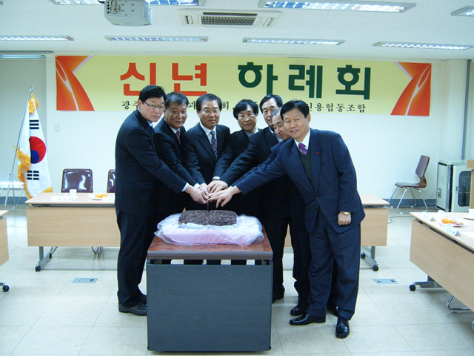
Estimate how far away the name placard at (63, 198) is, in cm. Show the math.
Endpoints: (51, 199), (72, 198)
Physical span ≈ 20.8 cm
Span in pixels = √((72 − 51)² + (199 − 198)²) = 21 px
Focal length ≈ 510 px
Distance = focal length × physical span / span in pixels = 510 × 20.8 / 21 = 505.1 cm
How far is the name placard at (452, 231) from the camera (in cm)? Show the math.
Endpoints: (443, 226), (458, 234)
Physical span ≈ 12.6 cm
Span in pixels = √((458 − 443)² + (234 − 226)²) = 17 px
Distance = focal length × physical span / span in pixels = 510 × 12.6 / 17 = 378.0 cm
